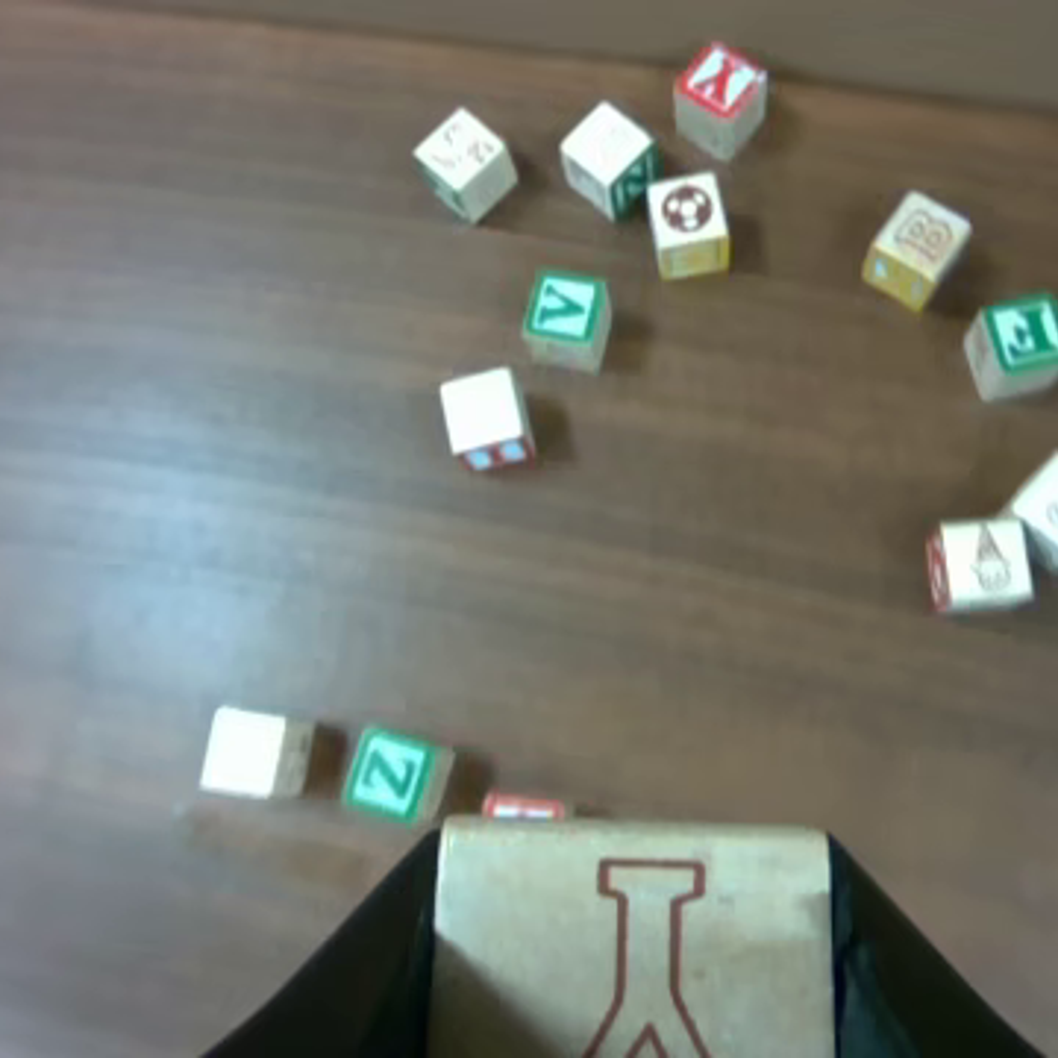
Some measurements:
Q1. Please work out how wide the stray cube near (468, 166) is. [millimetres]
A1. approx. 39 millimetres

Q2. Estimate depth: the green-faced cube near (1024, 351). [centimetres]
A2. approx. 37.1 centimetres

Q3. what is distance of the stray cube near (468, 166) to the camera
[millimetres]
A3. approx. 410 millimetres

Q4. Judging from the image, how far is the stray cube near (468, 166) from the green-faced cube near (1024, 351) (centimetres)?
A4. approx. 24.3 centimetres

